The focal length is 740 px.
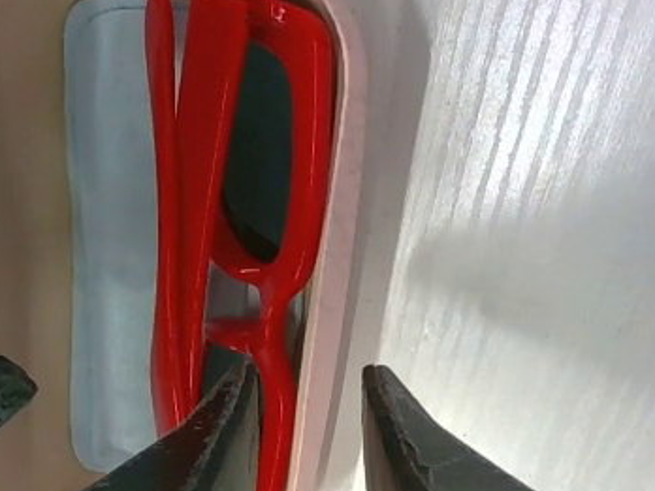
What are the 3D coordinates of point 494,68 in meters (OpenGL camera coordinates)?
(0.032, 0.034, -0.144)

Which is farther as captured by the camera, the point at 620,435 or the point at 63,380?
the point at 63,380

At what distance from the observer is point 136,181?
16.7 centimetres

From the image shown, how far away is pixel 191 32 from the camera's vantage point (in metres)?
0.145

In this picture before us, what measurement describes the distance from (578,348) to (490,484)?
7.3 centimetres

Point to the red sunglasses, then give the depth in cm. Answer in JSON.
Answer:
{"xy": [211, 106], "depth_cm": 14.4}

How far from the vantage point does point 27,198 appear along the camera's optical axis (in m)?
0.164

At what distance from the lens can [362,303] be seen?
0.584 ft

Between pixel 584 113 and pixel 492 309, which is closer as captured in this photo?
pixel 584 113

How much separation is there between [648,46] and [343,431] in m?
0.118

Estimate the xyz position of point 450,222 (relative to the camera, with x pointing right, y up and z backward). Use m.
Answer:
(0.026, 0.005, -0.159)

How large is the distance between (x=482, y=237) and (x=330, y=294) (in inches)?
1.36

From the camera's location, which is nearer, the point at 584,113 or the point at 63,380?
the point at 584,113

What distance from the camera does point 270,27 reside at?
14.0cm

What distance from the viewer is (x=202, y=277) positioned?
6.21 inches

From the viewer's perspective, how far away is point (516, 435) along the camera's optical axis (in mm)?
165

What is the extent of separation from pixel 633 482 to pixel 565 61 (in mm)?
87

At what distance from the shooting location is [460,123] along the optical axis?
0.151 meters
